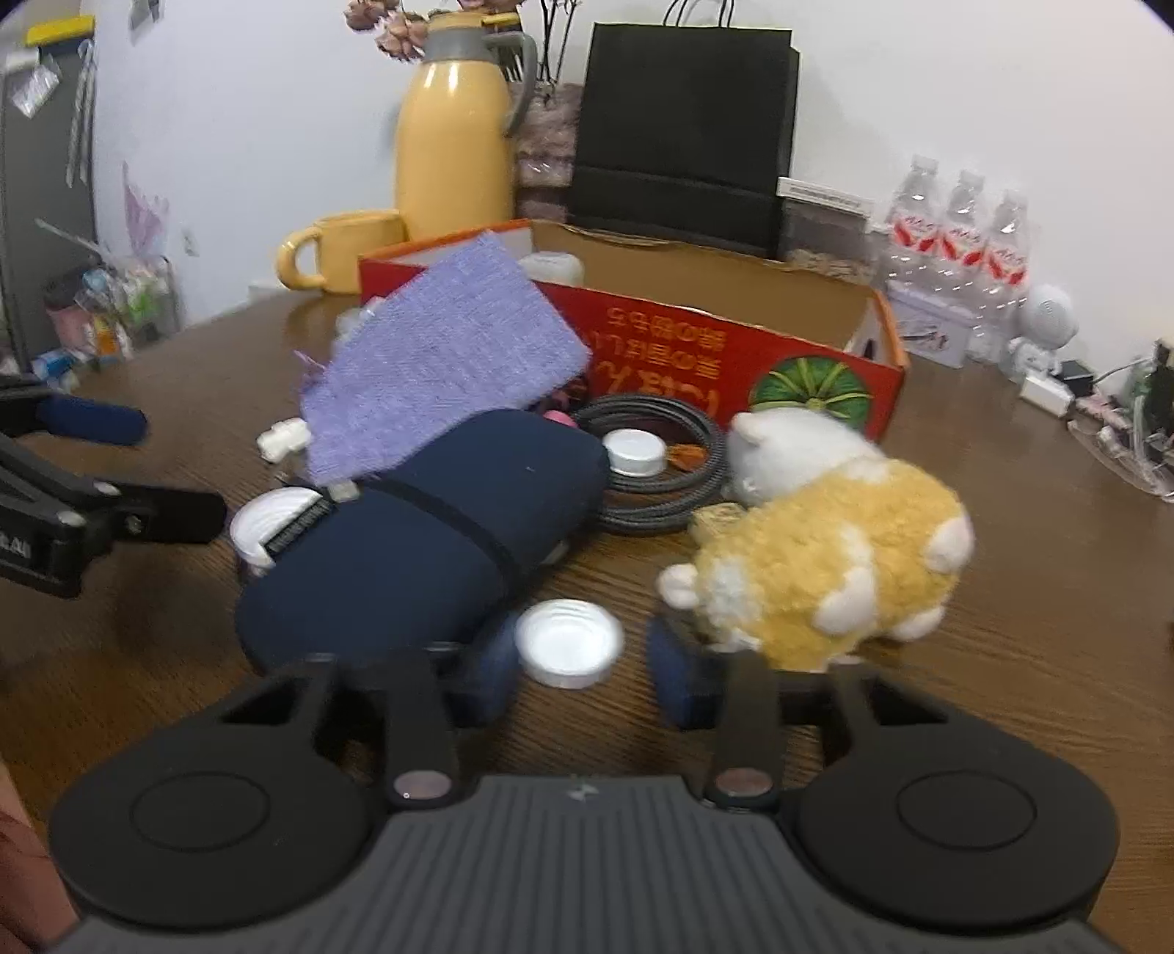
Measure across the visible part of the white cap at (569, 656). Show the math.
Physical size ≈ 2.8 cm
Endpoints: (569, 599), (569, 690)
Size in the image = 690 - 599 = 91 px
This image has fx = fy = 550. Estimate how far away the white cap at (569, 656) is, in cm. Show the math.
Depth = focal length * physical size / size in the image = 550 * 2.8 / 91 = 16.9 cm
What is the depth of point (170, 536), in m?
0.13
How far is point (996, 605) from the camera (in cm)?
19.5
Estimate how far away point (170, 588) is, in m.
0.17
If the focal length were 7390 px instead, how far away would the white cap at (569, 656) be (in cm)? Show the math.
Depth = focal length * physical size / size in the image = 7390 * 2.8 / 91 = 227.4 cm
